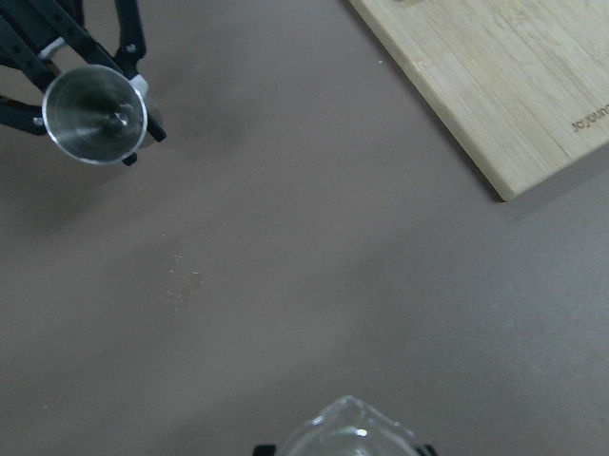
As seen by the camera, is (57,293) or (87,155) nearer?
(87,155)

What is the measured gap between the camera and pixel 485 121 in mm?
382

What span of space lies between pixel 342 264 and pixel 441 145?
0.467 ft

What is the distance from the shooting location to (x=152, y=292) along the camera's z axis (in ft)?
1.133

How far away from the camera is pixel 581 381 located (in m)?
0.327

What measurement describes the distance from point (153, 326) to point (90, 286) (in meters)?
0.061

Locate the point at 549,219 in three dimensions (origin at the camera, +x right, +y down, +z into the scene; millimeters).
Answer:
(205, -6, 370)

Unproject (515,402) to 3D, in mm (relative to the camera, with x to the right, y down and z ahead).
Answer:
(154, 129, 322)

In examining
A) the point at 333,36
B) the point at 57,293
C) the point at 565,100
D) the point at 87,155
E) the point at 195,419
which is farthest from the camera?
the point at 333,36

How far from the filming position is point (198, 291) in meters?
0.346

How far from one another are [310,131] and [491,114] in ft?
0.520

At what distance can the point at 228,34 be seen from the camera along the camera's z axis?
42.9cm

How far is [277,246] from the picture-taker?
1.177 feet

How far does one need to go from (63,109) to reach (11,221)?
223 mm

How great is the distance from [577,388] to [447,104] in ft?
0.813

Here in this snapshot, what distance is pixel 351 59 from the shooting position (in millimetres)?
422

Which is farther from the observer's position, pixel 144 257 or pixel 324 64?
pixel 324 64

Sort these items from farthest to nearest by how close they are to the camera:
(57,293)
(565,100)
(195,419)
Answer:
(565,100) → (57,293) → (195,419)

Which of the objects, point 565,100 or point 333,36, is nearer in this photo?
point 565,100

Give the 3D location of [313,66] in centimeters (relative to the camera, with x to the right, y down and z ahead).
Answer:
(0.7, -15.2, 41.8)

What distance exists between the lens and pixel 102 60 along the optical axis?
0.695ft

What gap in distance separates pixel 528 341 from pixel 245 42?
0.363 meters

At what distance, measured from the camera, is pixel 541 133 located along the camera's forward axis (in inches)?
14.88
